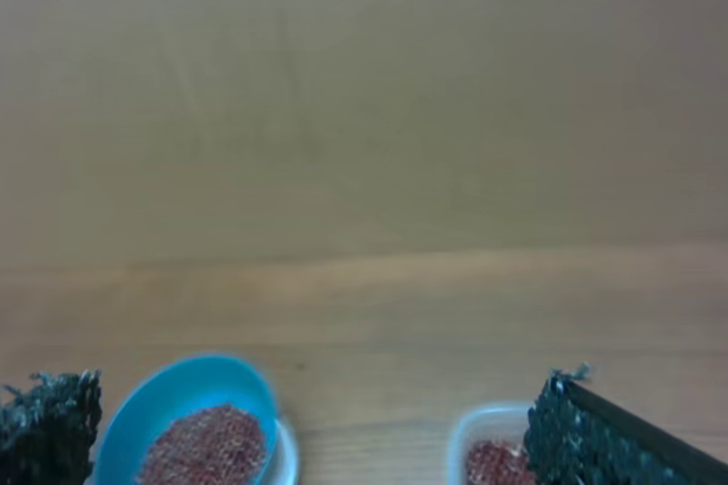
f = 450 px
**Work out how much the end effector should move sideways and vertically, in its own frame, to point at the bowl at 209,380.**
Left 0.117 m, then down 0.256 m

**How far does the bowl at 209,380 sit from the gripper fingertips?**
Roughly 0.399 m

